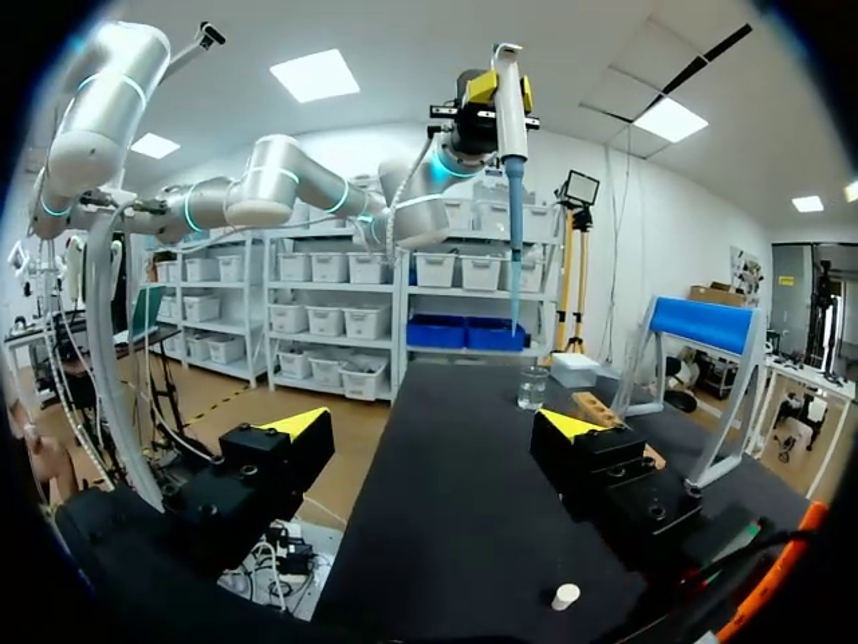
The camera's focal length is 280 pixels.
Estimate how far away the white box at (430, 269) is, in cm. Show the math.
True size ≈ 25.1 cm
Opposite edges: (417, 269), (453, 269)
Apparent size = 453 - 417 = 36 px
Distance from the camera = focal length × true size / apparent size = 280 × 25.1 / 36 = 195.2 cm
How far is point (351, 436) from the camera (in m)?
1.675
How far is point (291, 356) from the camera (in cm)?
220.6
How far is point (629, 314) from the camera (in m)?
2.464
